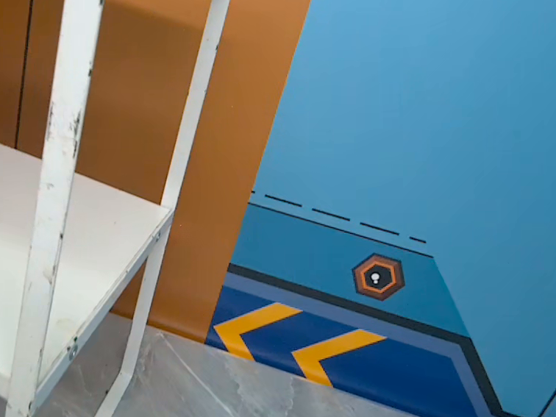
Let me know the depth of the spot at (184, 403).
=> 437 mm
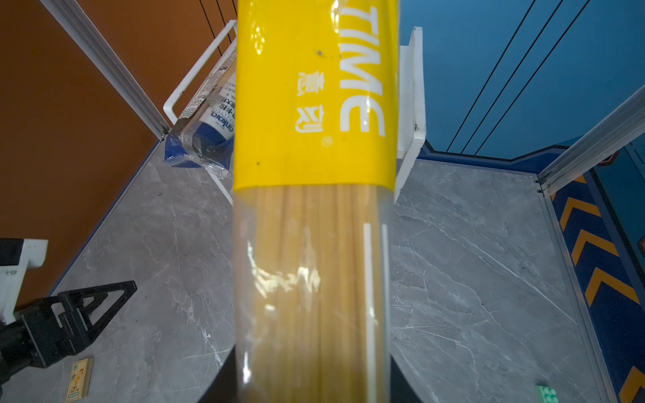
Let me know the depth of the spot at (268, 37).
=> 76 mm
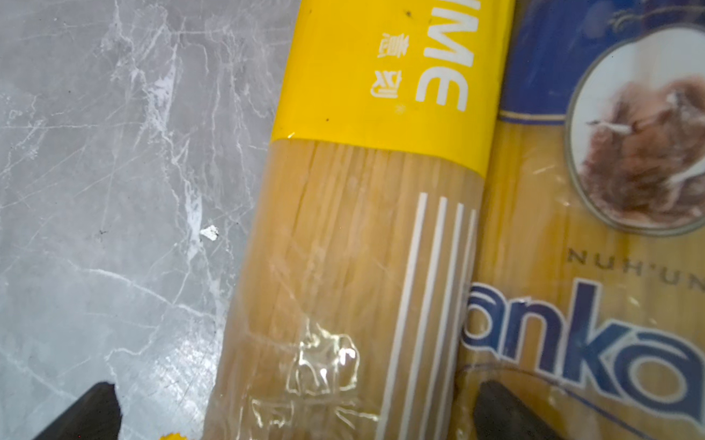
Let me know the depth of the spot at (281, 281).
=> 108 mm
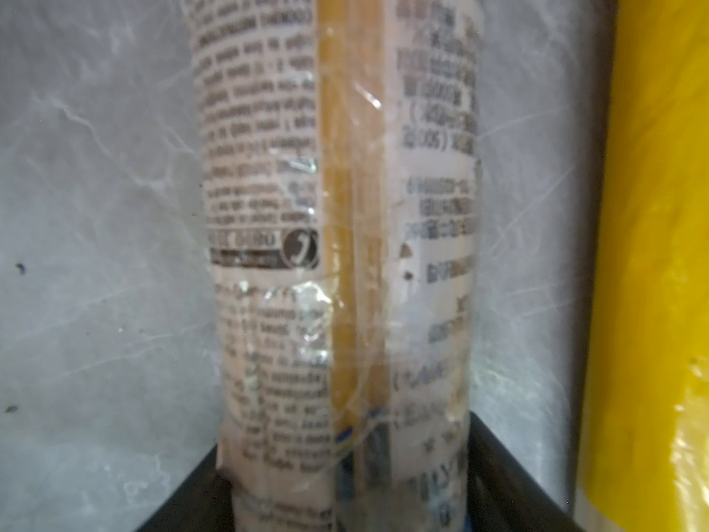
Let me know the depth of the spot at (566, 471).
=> 99 mm
